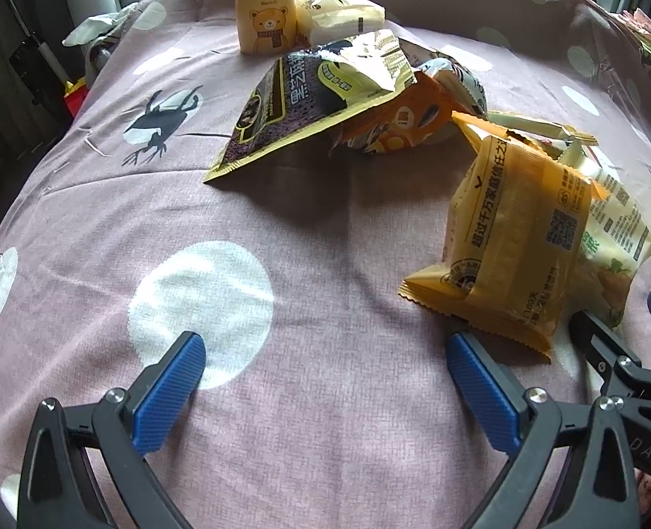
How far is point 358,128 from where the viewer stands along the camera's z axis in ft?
0.418

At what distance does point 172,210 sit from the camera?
14.4cm

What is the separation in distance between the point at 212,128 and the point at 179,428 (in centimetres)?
18.9

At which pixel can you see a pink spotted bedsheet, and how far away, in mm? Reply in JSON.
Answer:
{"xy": [281, 275], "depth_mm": 126}

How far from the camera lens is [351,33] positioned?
0.804 ft

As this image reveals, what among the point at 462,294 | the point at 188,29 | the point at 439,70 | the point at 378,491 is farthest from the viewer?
the point at 188,29

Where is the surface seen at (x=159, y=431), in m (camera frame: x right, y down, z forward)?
(-0.053, 0.053, 0.068)

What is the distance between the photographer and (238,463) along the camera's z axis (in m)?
0.085

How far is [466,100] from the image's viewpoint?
0.138 m

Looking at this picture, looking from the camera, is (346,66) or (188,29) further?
(188,29)

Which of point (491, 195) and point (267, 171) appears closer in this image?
point (491, 195)

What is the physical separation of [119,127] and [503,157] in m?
0.284

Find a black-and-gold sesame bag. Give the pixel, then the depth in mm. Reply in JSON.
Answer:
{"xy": [309, 101], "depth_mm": 131}

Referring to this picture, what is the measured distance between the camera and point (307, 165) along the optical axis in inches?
6.26

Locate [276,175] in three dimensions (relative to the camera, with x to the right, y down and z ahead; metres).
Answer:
(-0.028, -0.051, 0.156)

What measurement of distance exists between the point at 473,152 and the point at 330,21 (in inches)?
8.56

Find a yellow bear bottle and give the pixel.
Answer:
[264,8]

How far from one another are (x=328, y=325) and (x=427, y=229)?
0.226 ft

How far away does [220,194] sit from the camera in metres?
0.150

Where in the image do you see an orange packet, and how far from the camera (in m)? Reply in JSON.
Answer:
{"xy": [515, 237], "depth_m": 0.093}

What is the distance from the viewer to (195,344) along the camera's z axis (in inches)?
4.03
